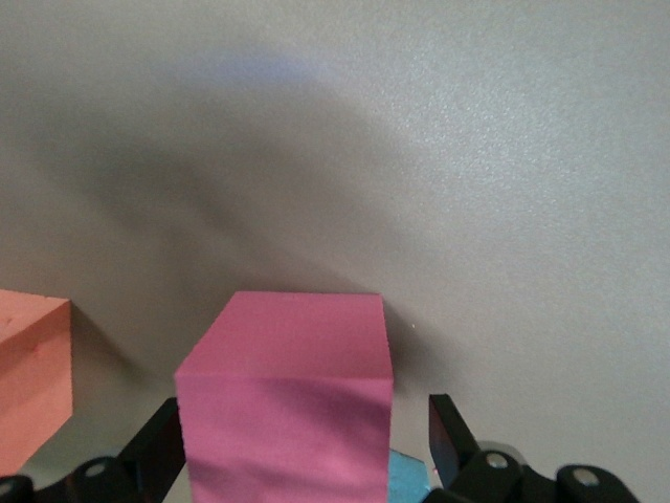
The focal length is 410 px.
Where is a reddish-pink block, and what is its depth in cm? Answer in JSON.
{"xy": [285, 387], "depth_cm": 10.3}
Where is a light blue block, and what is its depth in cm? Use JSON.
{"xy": [408, 474], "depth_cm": 17.3}
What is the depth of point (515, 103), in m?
0.137
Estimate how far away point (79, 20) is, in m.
0.134
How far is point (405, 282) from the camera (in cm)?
15.7
